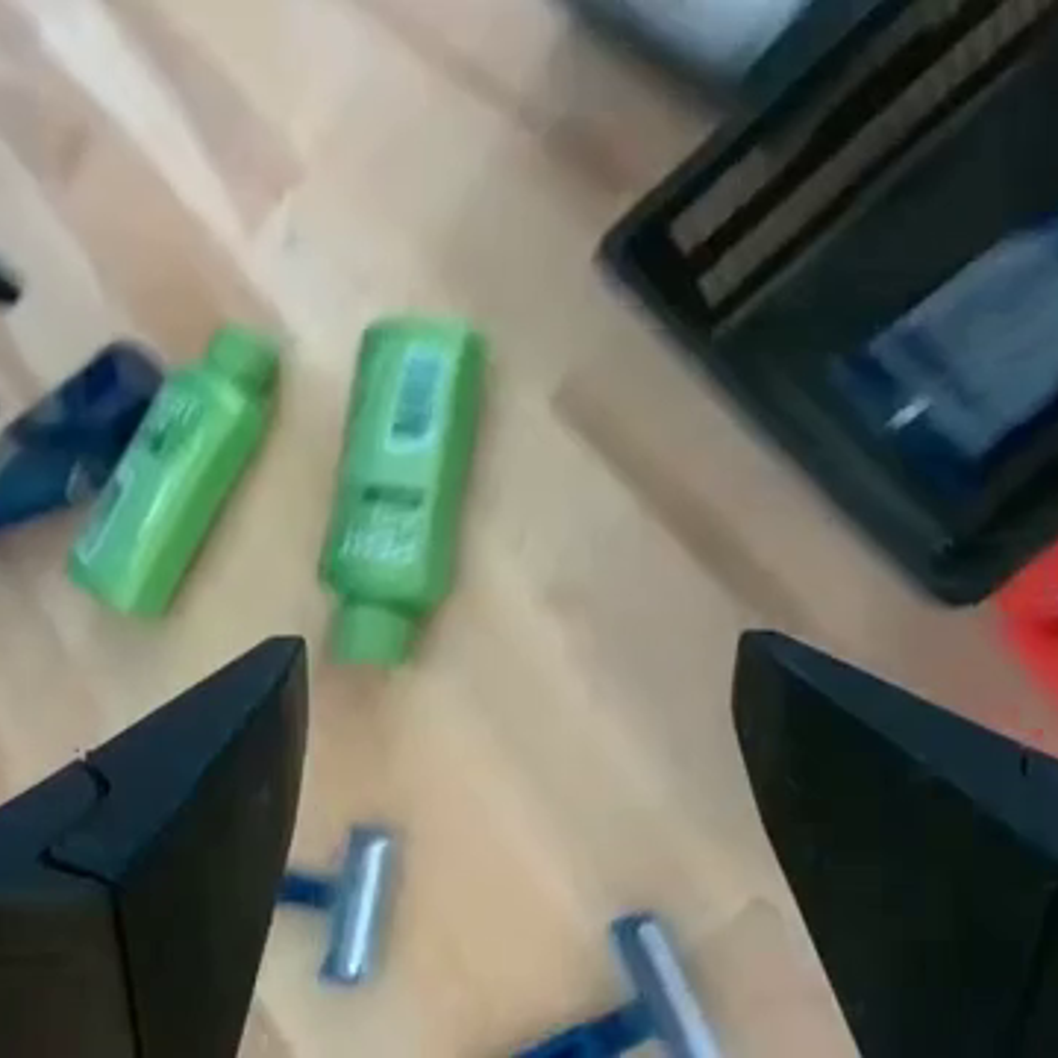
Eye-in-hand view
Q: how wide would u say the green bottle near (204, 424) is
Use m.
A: Just about 0.035m.
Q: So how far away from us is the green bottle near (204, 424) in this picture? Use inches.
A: Looks like 11.6in.
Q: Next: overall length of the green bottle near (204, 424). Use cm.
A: I'd guess 9.5cm.
